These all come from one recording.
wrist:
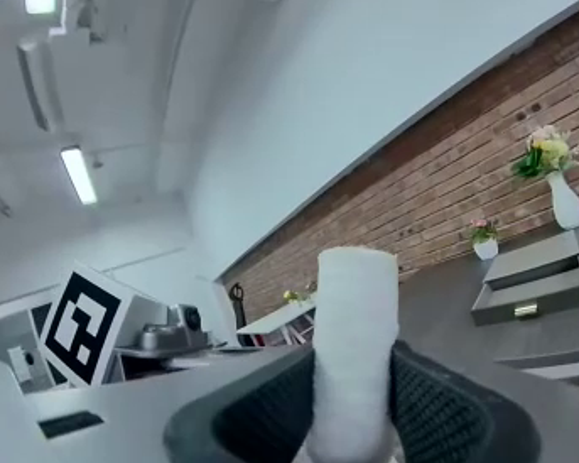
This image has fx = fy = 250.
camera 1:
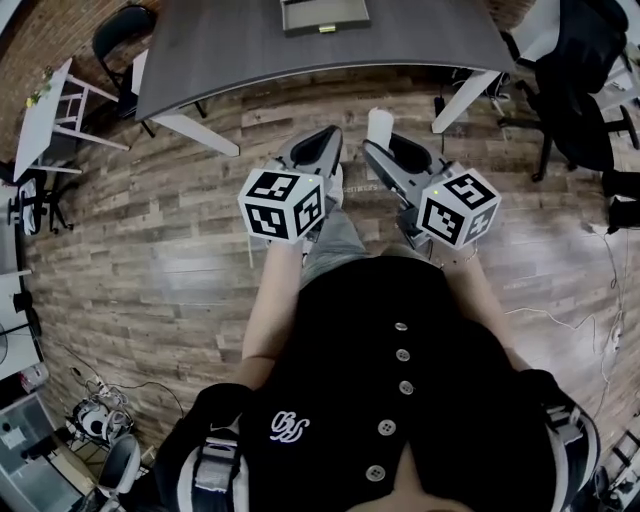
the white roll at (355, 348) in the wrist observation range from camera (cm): 9.7
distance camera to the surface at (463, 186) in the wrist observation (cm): 92.9
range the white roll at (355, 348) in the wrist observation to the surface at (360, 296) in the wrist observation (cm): 2.2
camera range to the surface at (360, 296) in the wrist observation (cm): 10.2
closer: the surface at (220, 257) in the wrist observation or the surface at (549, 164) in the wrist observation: surface at (549, 164) in the wrist observation
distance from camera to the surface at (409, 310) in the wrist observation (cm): 74.0
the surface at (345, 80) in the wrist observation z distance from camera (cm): 116.1
